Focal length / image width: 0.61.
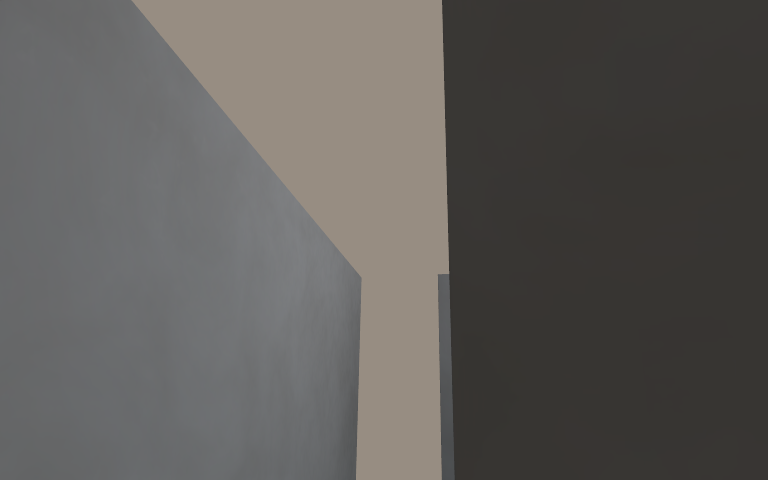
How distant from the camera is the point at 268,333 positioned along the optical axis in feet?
5.231

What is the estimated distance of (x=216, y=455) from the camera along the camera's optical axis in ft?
4.011

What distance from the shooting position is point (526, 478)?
1.120 ft

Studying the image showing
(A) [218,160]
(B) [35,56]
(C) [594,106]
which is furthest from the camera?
(A) [218,160]

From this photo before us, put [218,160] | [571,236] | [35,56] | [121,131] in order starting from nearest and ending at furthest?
[571,236]
[35,56]
[121,131]
[218,160]

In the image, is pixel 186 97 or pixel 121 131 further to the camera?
pixel 186 97

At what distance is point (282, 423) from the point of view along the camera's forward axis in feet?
5.591

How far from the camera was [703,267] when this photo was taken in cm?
36.7

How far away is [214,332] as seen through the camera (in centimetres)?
122.8

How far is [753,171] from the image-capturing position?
15.07 inches

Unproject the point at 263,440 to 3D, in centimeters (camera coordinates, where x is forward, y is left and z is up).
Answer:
(152.9, 38.5, -64.1)

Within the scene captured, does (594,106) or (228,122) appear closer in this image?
(594,106)

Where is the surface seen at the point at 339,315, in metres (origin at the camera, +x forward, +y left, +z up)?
(2.632, 0.245, -0.416)

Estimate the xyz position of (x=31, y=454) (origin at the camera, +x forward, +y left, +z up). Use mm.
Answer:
(686, 506, -308)

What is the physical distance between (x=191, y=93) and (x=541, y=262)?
103.1cm

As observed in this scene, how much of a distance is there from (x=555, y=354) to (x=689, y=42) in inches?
11.92

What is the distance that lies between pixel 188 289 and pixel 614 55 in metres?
0.990

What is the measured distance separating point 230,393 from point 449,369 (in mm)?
1937

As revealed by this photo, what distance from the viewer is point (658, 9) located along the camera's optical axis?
437 millimetres

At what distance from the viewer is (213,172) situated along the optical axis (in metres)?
1.245

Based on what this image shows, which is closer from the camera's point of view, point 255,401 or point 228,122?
point 228,122

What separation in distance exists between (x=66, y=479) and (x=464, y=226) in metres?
0.765

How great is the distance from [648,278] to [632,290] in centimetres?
1.6
